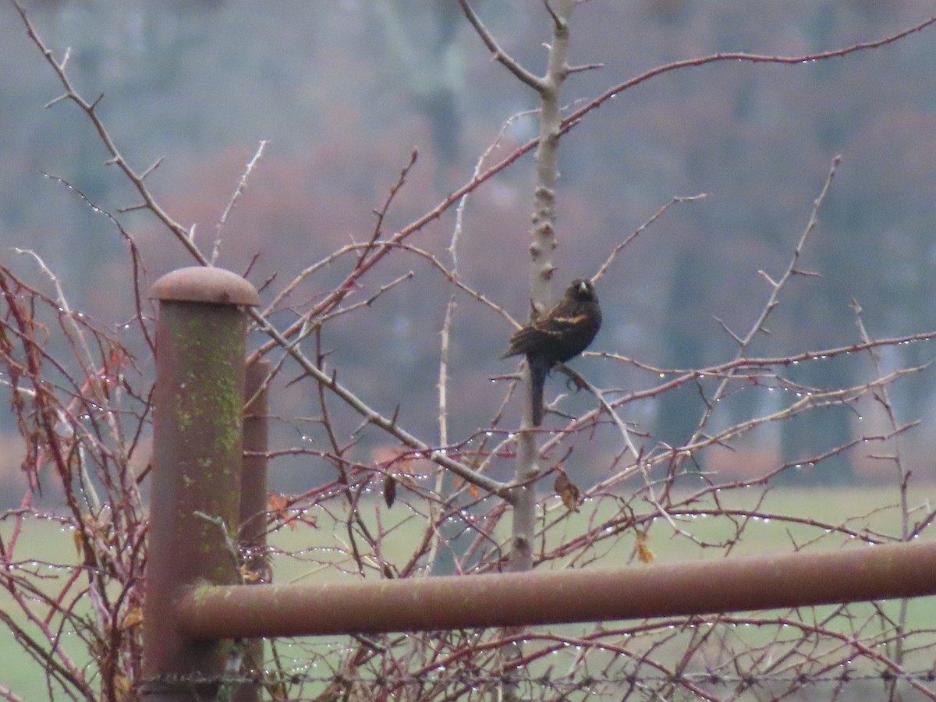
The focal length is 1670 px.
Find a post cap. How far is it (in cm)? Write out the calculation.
Location: (205, 286)
Edges: (153, 284), (256, 290)
Size in the image = √((256 - 153)² + (290 - 284)²) = 103 px
Physical size ≈ 14.0 cm
Depth = focal length × physical size / size in the image = 1670 × 14.0 / 103 = 227.0 cm
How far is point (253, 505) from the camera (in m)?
2.676
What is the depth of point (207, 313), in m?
2.270
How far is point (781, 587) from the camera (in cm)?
200.7
